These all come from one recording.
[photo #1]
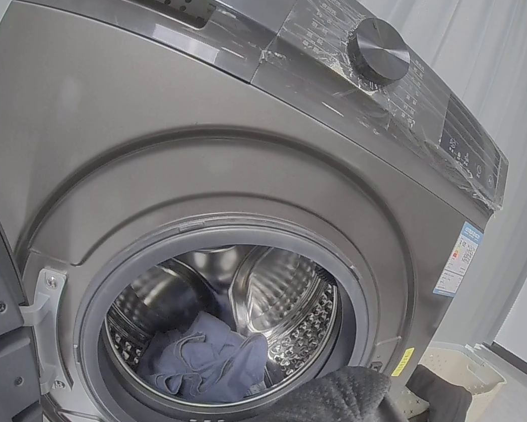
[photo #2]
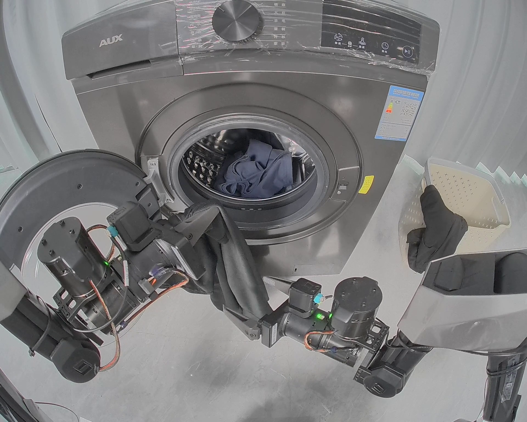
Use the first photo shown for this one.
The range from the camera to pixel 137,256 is 20.4 centimeters.
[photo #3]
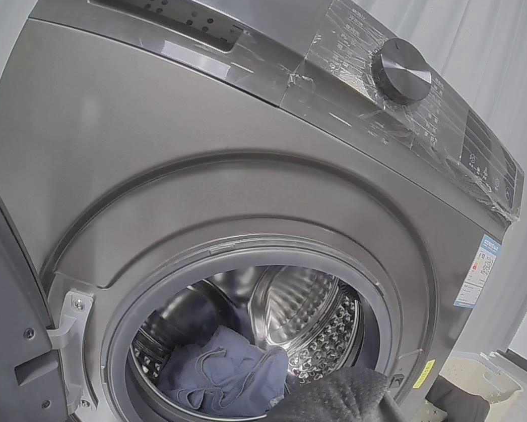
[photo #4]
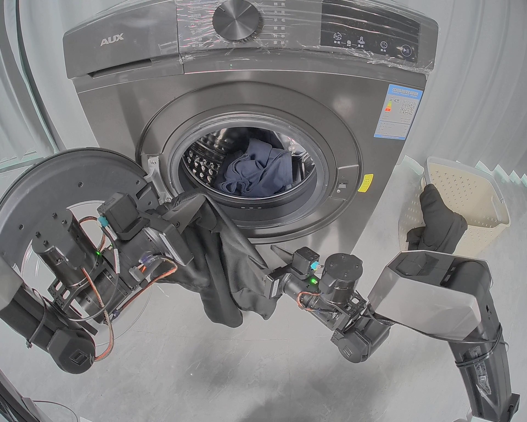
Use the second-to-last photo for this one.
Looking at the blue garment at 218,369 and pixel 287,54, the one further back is the blue garment at 218,369.
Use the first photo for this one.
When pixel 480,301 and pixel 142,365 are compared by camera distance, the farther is pixel 480,301.
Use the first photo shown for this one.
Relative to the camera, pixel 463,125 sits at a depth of 24.4 centimeters.
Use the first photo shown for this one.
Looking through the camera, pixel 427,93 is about 22.3 centimeters away.
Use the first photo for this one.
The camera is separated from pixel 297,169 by 22.3 centimeters.
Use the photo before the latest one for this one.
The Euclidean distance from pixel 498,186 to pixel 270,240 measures 29.7 centimeters.
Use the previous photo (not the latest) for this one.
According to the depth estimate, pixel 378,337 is 26.5 centimeters from the camera.
